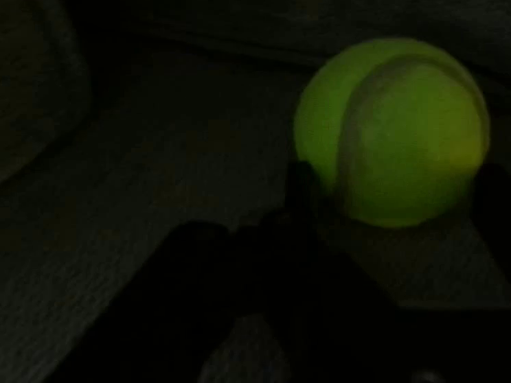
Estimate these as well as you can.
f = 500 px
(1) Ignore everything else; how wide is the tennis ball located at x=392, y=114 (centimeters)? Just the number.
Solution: 5.8
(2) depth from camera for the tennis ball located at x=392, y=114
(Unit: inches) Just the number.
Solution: 5.7
